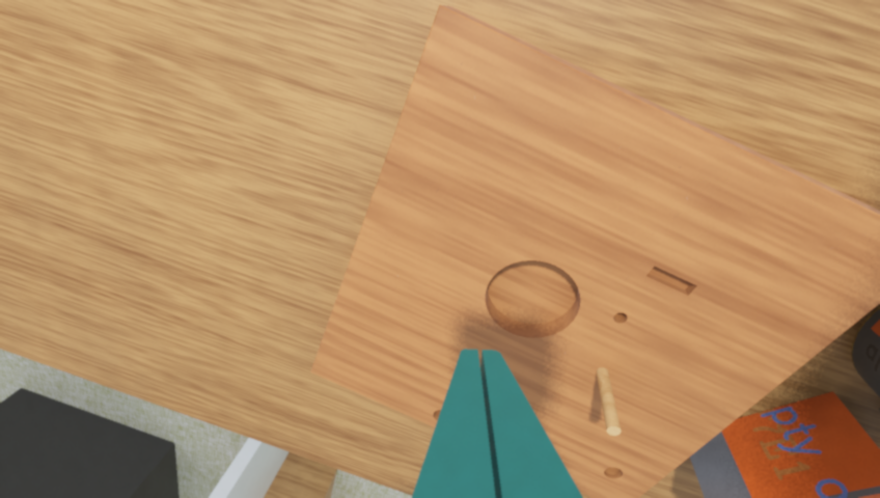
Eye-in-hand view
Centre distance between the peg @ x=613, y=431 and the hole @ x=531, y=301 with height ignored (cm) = 5 cm
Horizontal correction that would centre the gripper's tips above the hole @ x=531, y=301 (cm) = 5 cm
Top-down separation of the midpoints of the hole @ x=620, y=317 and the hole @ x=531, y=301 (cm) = 4 cm
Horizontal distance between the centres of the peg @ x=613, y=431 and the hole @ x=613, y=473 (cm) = 8 cm
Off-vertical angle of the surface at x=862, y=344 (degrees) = 0 degrees
